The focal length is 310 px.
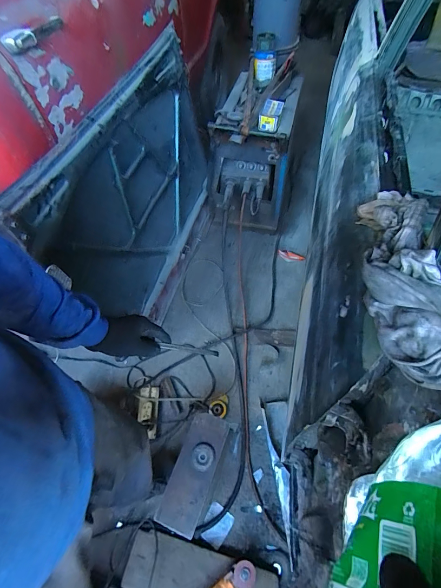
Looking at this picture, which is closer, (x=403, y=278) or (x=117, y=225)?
(x=403, y=278)

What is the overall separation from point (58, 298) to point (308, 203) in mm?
1708

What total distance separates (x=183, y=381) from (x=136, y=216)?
0.76 m

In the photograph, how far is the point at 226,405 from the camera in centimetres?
134.0

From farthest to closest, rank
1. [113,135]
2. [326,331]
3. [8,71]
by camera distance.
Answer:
[113,135]
[8,71]
[326,331]

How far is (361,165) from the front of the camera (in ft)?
1.87

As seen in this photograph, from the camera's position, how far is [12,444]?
0.28 meters

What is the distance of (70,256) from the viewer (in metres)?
1.01

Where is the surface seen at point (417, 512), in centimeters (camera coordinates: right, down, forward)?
(11.9, 13.2, 19.0)

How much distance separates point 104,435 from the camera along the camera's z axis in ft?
1.94

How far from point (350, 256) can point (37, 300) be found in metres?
0.46

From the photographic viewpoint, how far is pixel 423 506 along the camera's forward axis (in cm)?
19.0

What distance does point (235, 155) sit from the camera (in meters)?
1.35

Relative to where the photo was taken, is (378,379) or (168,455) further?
(168,455)

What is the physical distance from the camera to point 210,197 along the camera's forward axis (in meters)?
1.66

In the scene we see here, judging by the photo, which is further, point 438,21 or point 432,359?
point 438,21

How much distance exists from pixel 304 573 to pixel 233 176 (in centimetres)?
154.7

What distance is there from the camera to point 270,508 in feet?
3.75

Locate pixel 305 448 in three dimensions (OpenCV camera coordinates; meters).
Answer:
(0.188, 0.339, 0.693)

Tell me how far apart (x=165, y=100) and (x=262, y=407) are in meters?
1.41

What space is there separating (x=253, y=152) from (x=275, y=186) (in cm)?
24.2

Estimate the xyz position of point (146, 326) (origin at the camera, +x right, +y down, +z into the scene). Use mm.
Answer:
(-150, 64, 636)

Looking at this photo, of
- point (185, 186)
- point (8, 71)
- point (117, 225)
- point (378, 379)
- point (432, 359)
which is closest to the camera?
point (432, 359)
